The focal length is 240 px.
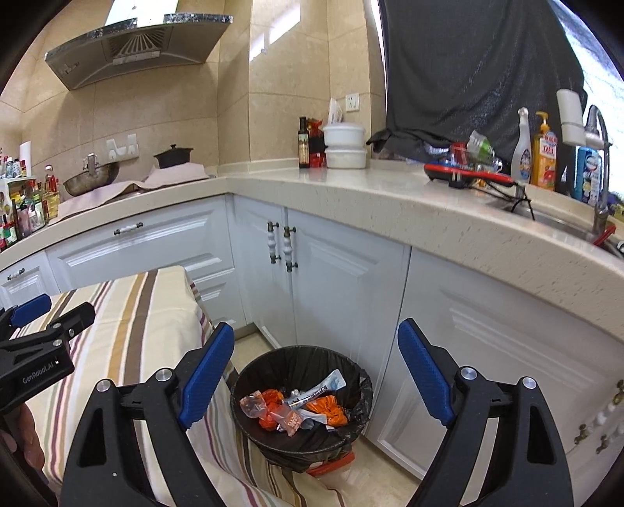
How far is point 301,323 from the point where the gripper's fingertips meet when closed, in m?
0.558

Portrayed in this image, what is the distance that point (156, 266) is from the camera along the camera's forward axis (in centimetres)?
75.2

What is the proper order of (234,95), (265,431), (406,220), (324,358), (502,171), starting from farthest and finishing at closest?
1. (234,95)
2. (502,171)
3. (324,358)
4. (265,431)
5. (406,220)

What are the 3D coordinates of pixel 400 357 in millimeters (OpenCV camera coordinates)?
(151, 170, 386)

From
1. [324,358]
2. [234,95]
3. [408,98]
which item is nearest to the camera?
[324,358]

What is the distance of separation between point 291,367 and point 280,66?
3.880 ft

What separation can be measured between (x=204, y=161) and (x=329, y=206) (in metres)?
1.178

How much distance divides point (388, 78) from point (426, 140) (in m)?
0.417

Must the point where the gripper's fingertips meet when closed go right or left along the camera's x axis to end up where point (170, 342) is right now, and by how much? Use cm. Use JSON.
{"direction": "left", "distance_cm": 21.4}

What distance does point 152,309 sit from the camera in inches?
14.18

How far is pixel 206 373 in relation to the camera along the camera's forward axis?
0.084 m

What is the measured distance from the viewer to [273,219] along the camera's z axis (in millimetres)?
621

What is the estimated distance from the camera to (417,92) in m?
0.730

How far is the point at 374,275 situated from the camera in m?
0.391

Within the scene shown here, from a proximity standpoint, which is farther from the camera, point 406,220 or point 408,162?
point 408,162

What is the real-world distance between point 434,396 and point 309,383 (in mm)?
494

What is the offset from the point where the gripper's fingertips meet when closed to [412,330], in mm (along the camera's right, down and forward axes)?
(46, -4, -23)

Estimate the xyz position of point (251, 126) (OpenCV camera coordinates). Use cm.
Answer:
(-26.9, -57.0, 86.0)

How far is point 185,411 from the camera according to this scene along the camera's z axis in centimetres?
6.2

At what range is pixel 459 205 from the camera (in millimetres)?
242

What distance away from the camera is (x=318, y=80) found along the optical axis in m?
0.939

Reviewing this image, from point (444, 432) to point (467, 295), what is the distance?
0.994 feet

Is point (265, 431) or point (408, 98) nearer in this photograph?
point (265, 431)

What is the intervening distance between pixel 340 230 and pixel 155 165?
1.213 meters

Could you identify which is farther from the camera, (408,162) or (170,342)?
(408,162)

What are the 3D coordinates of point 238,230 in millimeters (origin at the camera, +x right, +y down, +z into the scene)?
(-299, -125, 891)

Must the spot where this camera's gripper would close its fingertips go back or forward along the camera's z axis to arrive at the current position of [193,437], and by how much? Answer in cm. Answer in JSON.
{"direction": "forward", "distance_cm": 6.0}
